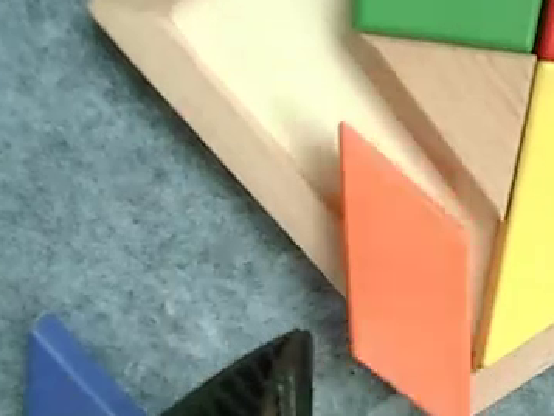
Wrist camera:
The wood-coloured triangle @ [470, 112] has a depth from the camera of 135 millimeters.
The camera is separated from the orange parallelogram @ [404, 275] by 146 millimeters.
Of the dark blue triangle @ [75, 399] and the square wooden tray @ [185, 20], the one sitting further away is the dark blue triangle.
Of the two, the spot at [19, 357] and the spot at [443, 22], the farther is the spot at [19, 357].
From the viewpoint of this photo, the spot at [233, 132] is 143 millimeters away.
